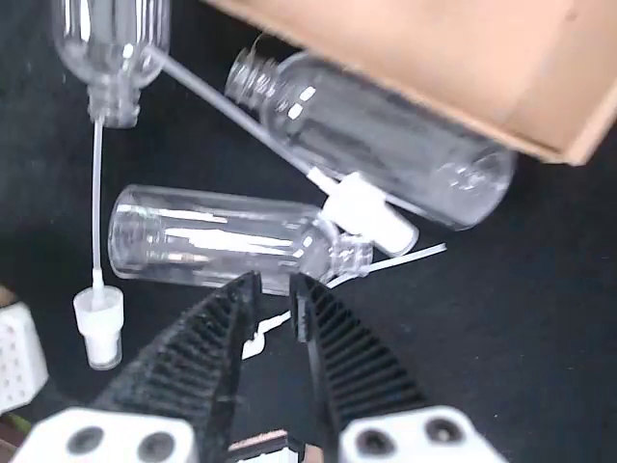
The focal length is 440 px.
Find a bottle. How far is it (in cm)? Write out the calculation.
Position in the image: (343, 124)
Edges: (230, 70), (500, 201)
Apparent size = sqrt((500 - 230)^2 + (201 - 70)^2) = 300 px
Physical size ≈ 13.3 cm
Distance from the camera = focal length * physical size / apparent size = 440 * 13.3 / 300 = 19.5 cm
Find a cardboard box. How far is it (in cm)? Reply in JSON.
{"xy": [522, 71], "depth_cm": 18.4}
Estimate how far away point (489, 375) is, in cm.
24.8
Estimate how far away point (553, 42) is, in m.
0.176
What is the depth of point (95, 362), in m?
0.230
